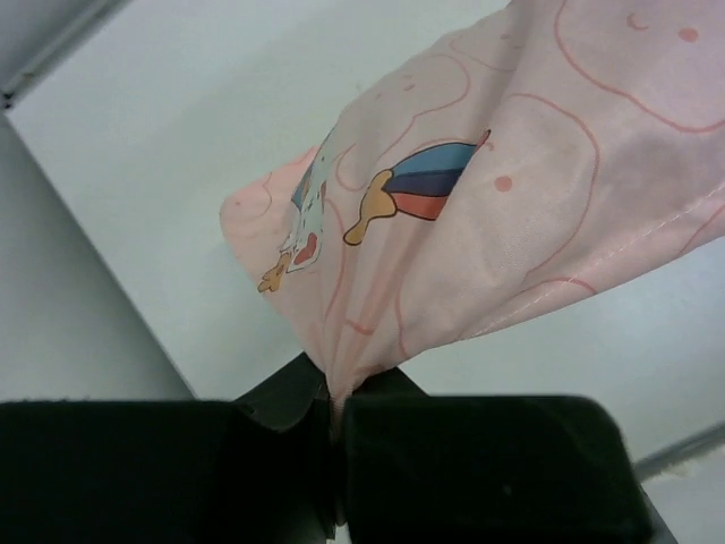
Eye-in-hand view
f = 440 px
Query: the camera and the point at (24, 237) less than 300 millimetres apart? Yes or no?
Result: no
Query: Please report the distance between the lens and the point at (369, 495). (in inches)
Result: about 1.2 inches
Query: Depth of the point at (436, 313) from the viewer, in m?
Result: about 0.114 metres
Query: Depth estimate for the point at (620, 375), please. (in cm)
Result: about 44.2 centimetres
